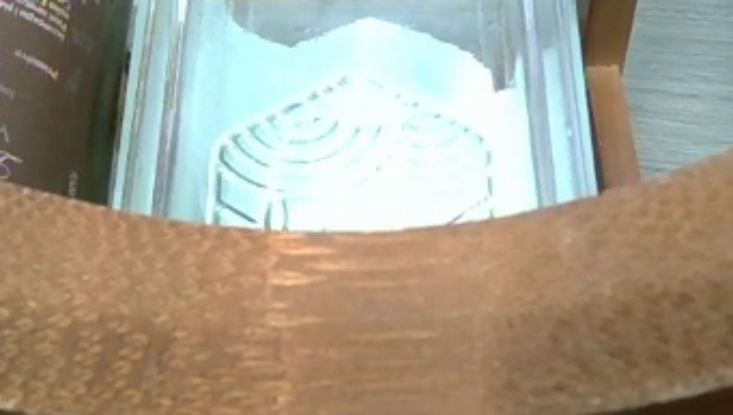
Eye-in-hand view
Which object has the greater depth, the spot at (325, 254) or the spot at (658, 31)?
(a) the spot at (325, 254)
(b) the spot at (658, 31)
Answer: b
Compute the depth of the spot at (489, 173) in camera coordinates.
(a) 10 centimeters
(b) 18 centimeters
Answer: a
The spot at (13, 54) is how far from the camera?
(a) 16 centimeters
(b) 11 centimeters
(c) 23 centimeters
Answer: a
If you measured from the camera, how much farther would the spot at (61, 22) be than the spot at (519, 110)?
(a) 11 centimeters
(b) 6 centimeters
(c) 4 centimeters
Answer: b
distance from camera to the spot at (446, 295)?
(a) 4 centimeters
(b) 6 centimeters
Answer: b
